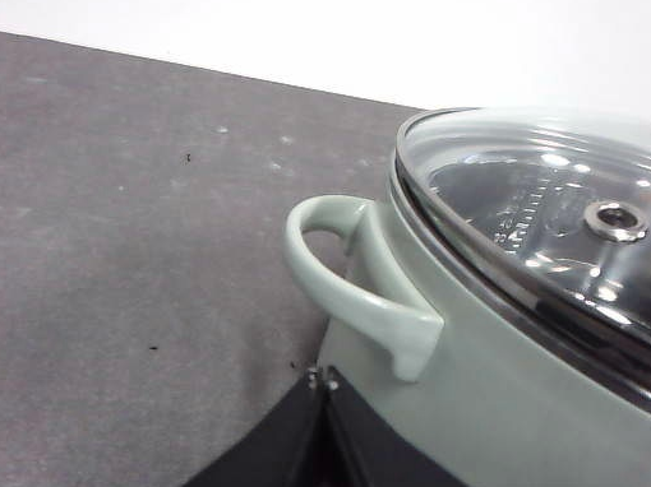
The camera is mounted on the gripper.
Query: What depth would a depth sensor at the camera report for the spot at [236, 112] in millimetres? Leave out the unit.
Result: 618
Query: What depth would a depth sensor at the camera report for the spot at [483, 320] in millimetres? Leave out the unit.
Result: 159
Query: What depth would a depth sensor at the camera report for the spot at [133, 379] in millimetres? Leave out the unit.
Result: 278
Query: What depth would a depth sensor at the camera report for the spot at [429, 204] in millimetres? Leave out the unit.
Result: 183
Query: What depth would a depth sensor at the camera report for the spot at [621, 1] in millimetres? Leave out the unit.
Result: 752
